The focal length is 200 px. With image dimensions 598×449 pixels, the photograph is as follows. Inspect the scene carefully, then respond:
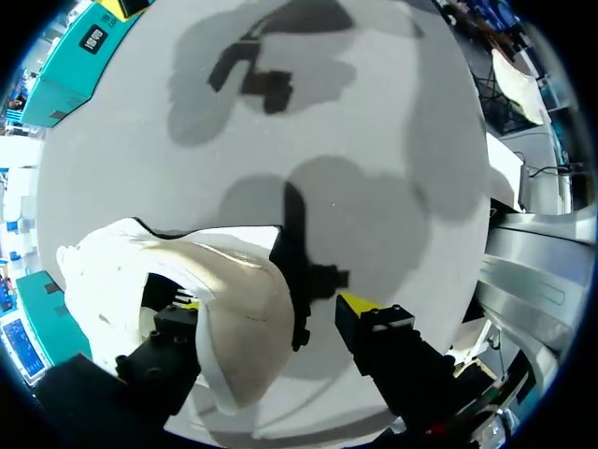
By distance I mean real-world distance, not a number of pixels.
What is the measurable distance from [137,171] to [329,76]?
0.215m

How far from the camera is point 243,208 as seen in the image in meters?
0.158

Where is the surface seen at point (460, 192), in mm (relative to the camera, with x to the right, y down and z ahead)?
(177, -33, 151)

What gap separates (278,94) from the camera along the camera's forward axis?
14.9cm

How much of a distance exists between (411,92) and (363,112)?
2.78 inches

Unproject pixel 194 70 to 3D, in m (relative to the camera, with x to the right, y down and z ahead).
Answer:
(-0.105, -0.166, 0.146)

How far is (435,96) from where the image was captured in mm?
141

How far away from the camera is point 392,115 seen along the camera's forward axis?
0.482 feet

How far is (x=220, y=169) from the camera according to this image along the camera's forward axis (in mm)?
156

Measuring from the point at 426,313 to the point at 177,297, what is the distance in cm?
23.8

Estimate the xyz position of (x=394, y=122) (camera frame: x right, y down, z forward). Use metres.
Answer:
(0.095, -0.094, 0.147)

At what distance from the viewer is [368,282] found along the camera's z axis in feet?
0.528

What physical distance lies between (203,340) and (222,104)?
0.595 ft

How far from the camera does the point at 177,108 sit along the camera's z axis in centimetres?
15.1

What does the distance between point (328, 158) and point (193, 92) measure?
0.152 meters

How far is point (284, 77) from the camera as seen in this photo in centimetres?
14.6

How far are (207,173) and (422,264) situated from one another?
0.706 feet

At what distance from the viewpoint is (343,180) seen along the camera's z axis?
154mm
